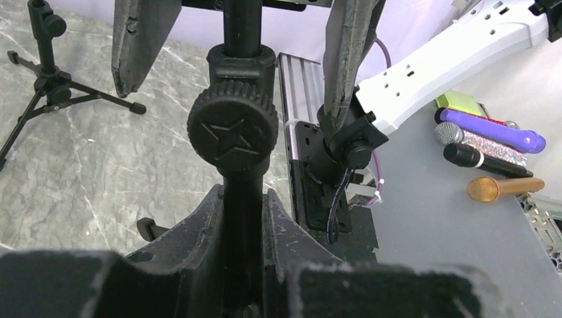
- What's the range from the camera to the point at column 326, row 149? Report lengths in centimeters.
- 50 centimeters.
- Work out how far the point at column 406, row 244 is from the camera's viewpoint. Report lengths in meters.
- 0.54 meters.
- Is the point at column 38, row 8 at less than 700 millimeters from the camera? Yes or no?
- Yes.
